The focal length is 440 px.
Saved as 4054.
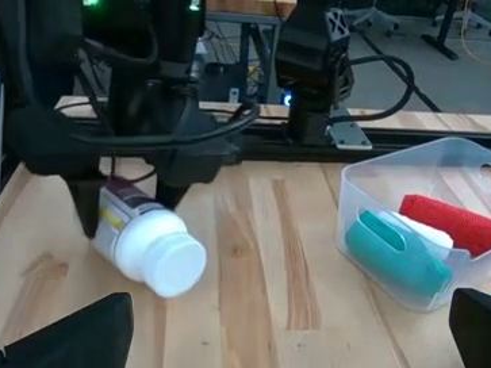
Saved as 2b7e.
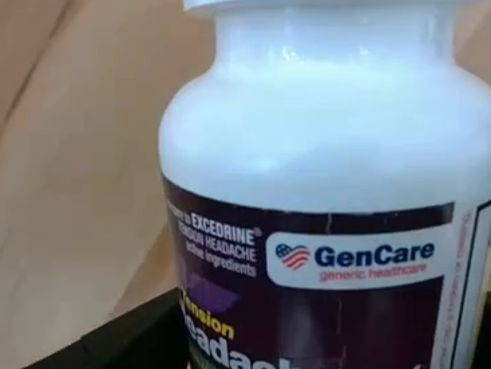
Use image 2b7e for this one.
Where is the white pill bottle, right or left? Right
